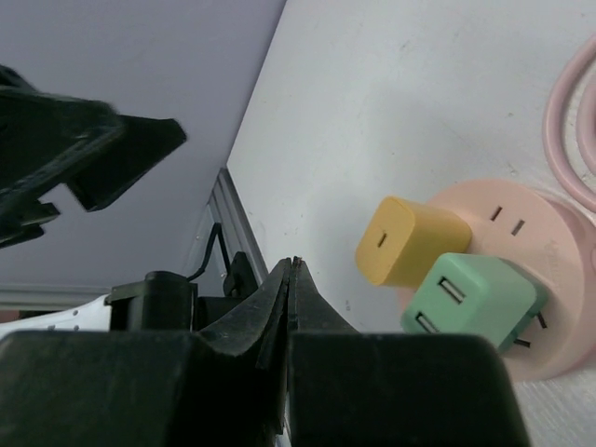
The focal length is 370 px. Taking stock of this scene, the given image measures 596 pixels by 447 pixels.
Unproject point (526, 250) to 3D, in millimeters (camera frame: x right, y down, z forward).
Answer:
(96, 13, 158)

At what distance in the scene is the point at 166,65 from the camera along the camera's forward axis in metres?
0.507

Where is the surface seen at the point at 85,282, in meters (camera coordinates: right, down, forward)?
(-0.404, 0.112, 0.665)

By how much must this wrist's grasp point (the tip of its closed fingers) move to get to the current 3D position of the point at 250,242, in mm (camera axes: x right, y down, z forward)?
(-67, 9, 339)

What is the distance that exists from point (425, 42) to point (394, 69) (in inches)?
1.23

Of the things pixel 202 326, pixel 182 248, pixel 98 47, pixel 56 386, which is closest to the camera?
pixel 56 386

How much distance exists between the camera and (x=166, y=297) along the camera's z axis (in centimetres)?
35.2

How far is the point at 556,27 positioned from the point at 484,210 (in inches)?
4.14

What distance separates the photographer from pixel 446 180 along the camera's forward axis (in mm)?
234

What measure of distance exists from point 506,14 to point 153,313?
0.356 meters

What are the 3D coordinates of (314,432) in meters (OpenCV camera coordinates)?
(0.001, 0.017, 0.029)

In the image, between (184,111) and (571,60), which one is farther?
(184,111)

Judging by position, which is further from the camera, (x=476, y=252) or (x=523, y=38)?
(x=523, y=38)

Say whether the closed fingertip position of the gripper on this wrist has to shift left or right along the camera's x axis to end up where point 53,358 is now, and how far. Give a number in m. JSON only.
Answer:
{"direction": "left", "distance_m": 0.017}

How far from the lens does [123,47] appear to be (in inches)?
18.73

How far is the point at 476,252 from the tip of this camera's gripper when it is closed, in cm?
9.3

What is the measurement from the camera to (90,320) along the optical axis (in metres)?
0.350

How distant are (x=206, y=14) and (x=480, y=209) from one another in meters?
0.467

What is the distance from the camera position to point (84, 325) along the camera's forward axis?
349mm

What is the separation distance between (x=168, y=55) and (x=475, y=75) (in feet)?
1.398

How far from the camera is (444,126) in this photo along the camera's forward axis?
0.792ft

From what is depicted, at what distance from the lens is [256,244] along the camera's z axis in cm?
48.2

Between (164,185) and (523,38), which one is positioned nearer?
(523,38)

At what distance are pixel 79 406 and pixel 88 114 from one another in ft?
0.416

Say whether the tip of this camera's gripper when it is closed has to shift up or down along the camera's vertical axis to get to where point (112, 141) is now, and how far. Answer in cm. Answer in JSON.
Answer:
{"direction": "up", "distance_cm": 4.8}

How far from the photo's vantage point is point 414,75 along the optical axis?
0.271 m

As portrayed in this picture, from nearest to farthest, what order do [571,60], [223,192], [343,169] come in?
1. [571,60]
2. [343,169]
3. [223,192]
